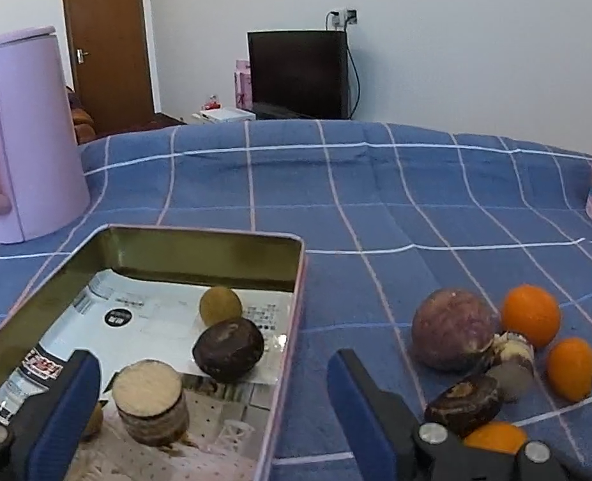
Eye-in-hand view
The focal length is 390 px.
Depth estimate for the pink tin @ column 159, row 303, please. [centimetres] about 25.5 centimetres
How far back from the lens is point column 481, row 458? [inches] about 2.8 inches
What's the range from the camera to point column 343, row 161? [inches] about 17.5 inches
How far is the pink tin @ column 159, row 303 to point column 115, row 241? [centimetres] about 5.9 centimetres
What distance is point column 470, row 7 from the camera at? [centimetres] about 110.1 centimetres
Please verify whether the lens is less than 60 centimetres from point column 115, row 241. yes
